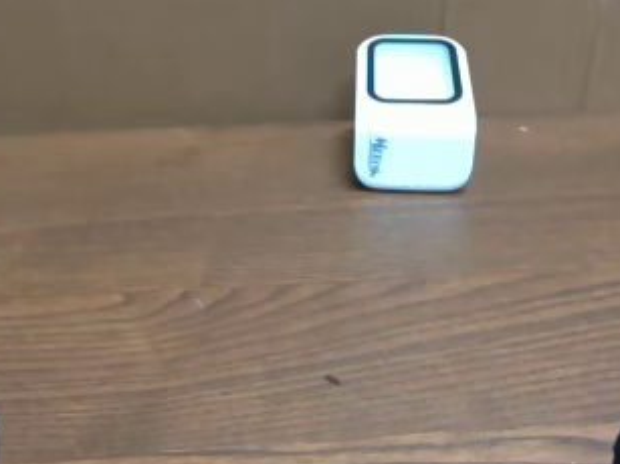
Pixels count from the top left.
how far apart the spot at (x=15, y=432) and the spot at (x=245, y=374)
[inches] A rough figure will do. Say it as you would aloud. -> Four inches
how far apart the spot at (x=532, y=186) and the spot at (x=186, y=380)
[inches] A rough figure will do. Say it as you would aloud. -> Twelve inches
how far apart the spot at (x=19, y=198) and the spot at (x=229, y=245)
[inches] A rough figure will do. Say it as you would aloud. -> Seven inches
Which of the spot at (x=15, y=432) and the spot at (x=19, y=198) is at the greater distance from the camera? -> The spot at (x=19, y=198)
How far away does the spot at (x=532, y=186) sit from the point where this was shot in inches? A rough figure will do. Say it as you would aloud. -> Twenty inches
